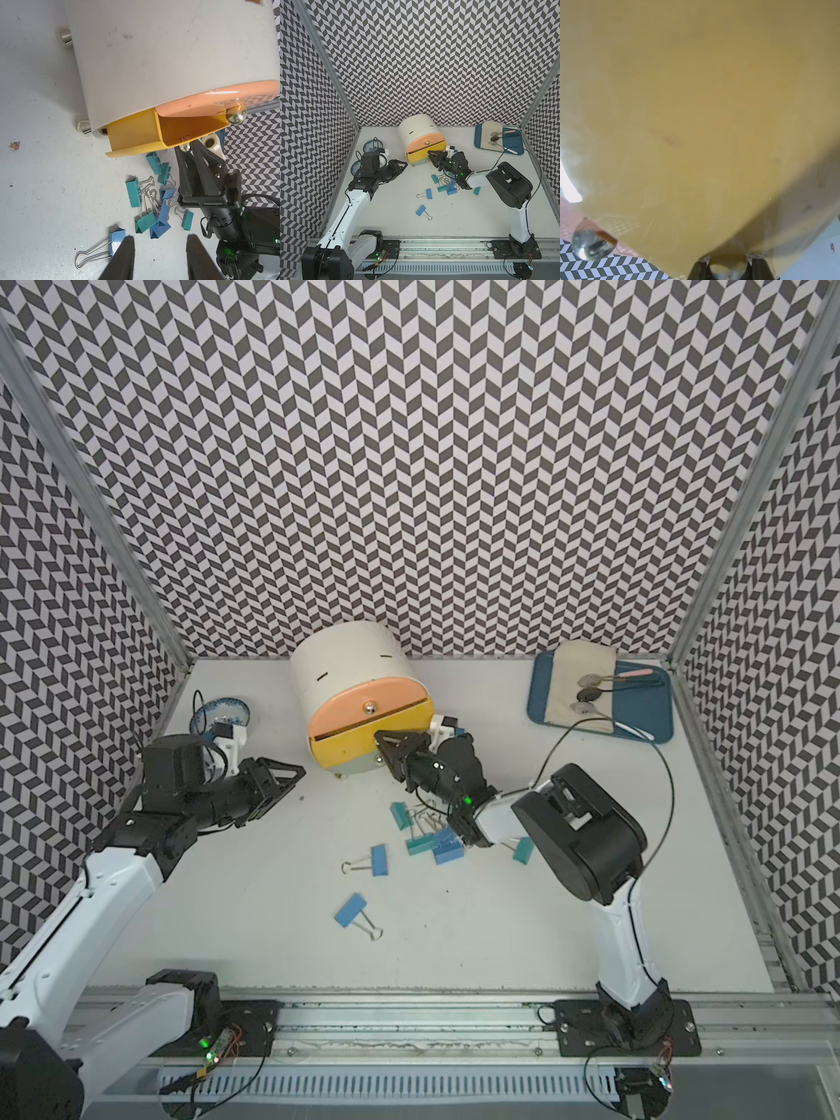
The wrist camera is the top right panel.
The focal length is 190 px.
The estimated distance from the surface at (604, 145) to the surface at (653, 272) is 26 in.
The surface at (604, 145) and the surface at (576, 265) differ in depth, and the closer of them is the surface at (604, 145).
Seen from the camera, the surface at (570, 46) lies at a depth of 2 in.
Along the depth axis, the surface at (605, 276) lies beyond the surface at (647, 253) by 19 in.
Seen from the camera, the surface at (653, 272) lies further off than the surface at (695, 266) by about 20 in.
The segment joining the surface at (647, 253) and the surface at (576, 265) has a length of 27 in.
